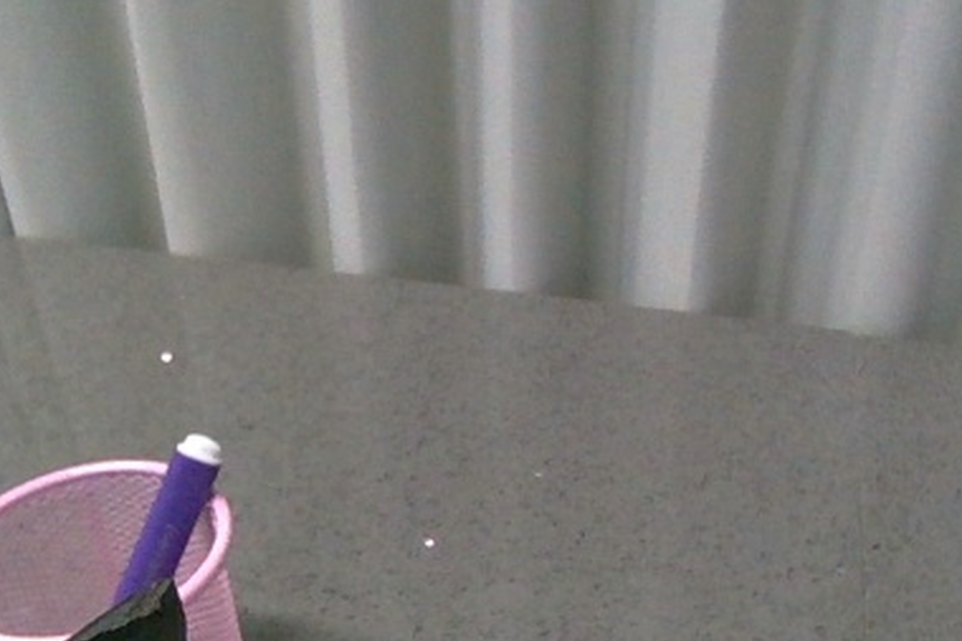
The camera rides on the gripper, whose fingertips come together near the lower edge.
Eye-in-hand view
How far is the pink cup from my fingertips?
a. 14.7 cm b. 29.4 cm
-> b. 29.4 cm
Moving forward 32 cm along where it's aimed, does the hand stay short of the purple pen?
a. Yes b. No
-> b. No
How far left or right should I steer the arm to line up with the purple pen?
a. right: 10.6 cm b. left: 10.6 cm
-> b. left: 10.6 cm
